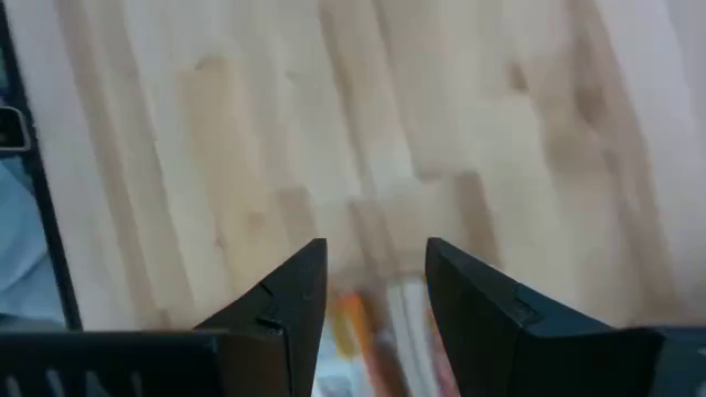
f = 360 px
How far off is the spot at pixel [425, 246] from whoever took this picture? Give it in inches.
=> 10.5 in from the camera.
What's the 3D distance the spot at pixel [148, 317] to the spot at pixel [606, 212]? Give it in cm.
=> roughly 39.0 cm
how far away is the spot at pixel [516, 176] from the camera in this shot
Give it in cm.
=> It's 24.8 cm away.
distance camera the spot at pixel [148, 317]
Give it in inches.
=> I'd say 13.4 in.
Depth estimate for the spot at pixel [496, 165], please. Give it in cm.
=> It's roughly 25.0 cm from the lens.
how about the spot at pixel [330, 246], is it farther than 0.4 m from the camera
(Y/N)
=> N
